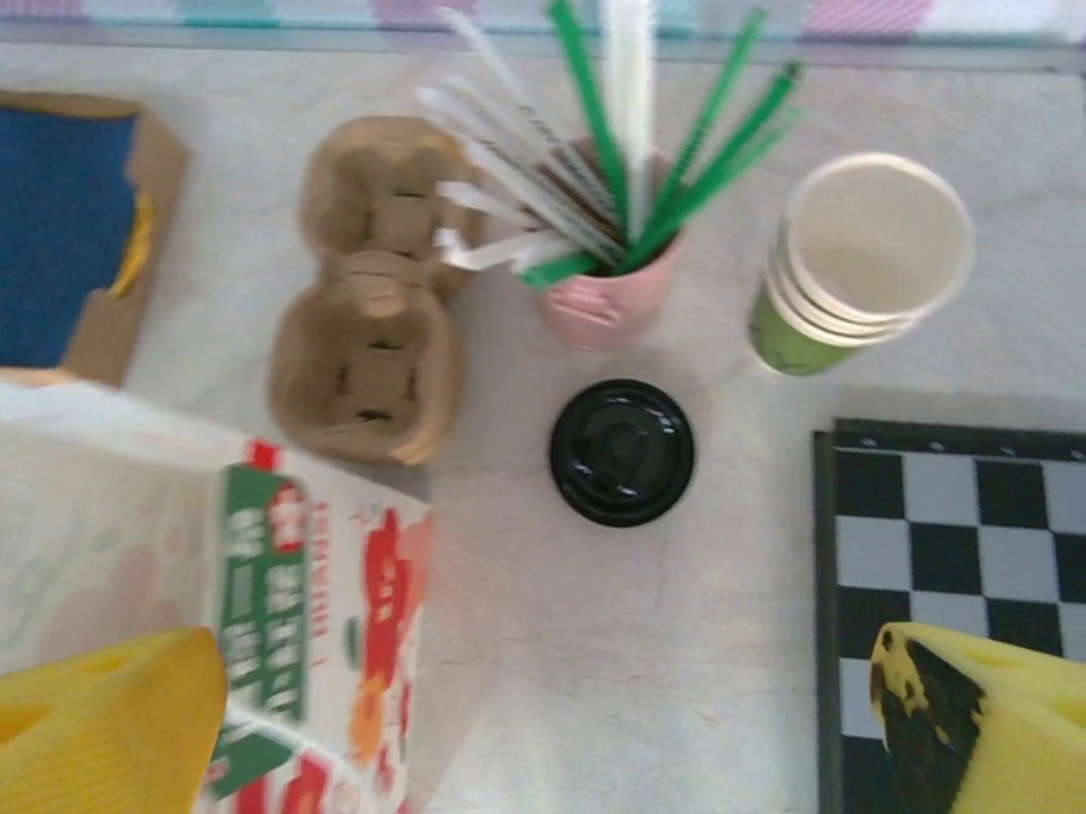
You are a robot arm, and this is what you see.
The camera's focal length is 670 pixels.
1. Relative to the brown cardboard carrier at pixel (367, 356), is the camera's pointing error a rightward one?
yes
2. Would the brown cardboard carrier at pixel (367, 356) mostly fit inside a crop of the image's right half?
no
